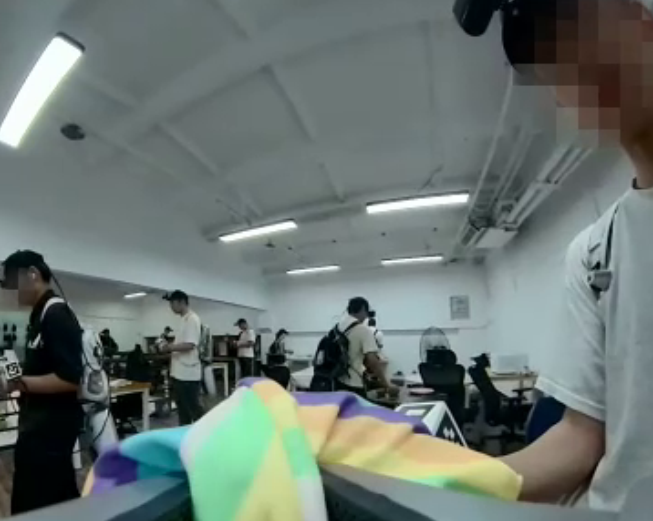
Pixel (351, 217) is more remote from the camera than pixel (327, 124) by 1.73 meters.
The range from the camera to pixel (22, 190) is 1.99 meters.
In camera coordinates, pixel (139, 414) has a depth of 2.27 meters.
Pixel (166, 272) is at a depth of 4.05 meters.
